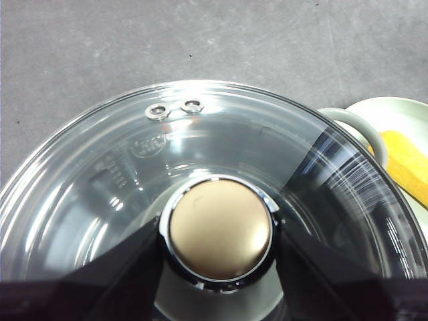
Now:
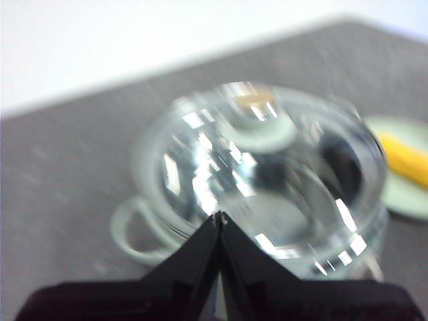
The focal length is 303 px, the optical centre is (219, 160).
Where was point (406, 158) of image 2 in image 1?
[413, 169]
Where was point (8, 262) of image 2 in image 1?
out of view
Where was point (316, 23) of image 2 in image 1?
out of view
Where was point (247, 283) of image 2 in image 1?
on the gripper
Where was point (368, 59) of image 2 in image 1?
out of view
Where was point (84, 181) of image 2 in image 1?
out of view
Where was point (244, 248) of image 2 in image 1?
on the gripper
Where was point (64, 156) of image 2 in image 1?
out of view
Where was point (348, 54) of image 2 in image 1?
out of view
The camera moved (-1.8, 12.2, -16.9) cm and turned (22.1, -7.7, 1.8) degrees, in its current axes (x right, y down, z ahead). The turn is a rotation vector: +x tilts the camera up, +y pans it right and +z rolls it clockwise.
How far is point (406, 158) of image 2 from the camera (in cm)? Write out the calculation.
Same point in image 1: (413, 169)
Lens distortion: small
Corrected for the turn = (413, 169) rotated by (-22.1, 7.7, -1.8) degrees = (502, 294)
Parallax in y = 294 − 158 = 136 px
Pixels from centre = 294 − 160 = 134 px
Depth = (focal length × move down − pixels from centre × move ahead) ÷ parallax = (303 × 12.2 − 134 × (-16.9)) ÷ 136 = (3696.6 − (-2264.6)) ÷ 136 = 5961.2 ÷ 136 = 43.8 cm
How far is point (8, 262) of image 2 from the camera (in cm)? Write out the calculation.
Same point in image 1: out of view, so can't triangulate
Depth by eye ≈ 39.3 cm
